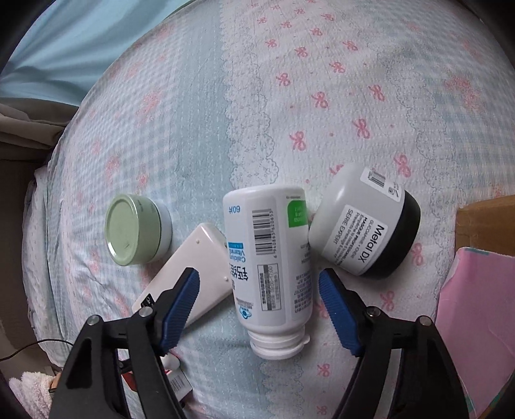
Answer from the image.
<question>distance between the white pill bottle at column 269, row 267 and the grey-and-black jar at column 365, row 226? No need to be exact. Spell it out.</question>
<answer>five centimetres</answer>
<question>Quick check: width of the white pill bottle? No need to be exact. Spell it out.</question>
<answer>four centimetres</answer>
<question>How far away does the grey-and-black jar sit from the point where this was shot? No need to be exact. Spell it out.</question>
<answer>eight centimetres</answer>
